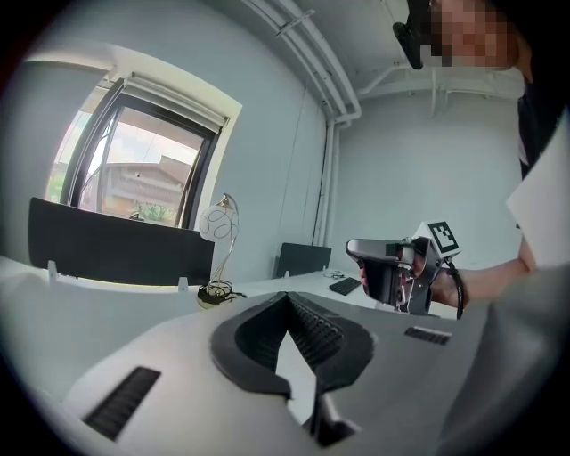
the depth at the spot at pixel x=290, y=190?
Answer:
Somewhere near 102.9 centimeters.
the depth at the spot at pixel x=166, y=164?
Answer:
Somewhere near 59.1 centimeters.
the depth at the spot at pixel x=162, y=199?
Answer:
Somewhere near 60.3 centimeters.
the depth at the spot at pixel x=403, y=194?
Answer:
Somewhere near 113.8 centimeters.
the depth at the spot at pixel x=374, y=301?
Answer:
Somewhere near 63.7 centimeters.
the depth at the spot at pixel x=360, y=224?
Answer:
Somewhere near 135.9 centimeters.
